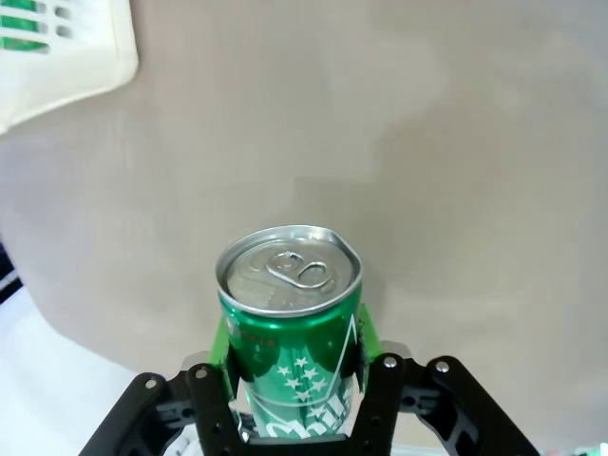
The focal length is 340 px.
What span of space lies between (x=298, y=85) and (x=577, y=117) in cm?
13.2

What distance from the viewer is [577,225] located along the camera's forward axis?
134mm

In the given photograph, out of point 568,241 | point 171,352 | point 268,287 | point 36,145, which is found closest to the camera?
point 268,287

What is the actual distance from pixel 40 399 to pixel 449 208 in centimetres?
150.8

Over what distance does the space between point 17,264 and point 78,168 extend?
30.4cm

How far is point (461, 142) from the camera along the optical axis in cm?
13.8

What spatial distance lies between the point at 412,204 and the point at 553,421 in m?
0.24

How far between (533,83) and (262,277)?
13.9 cm

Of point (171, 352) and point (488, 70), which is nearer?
point (488, 70)

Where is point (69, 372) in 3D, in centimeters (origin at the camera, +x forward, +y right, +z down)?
(104.4, -92.6, 54.6)

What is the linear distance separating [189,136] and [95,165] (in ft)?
0.33

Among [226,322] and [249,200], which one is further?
[249,200]

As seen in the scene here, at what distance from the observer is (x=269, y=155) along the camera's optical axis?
0.567 ft

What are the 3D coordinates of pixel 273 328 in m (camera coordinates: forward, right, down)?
(0.105, -0.010, 0.030)

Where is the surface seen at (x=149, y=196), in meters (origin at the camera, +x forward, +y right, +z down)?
(0.215, -0.105, -0.026)

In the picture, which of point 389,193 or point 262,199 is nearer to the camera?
point 389,193

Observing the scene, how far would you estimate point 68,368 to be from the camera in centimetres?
104.9

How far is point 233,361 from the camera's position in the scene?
12.1 cm

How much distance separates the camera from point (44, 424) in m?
0.91

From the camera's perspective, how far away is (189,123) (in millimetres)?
178

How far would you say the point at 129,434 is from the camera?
74 mm

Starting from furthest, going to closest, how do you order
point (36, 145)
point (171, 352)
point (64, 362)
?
point (64, 362), point (171, 352), point (36, 145)

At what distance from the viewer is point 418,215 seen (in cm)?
16.2
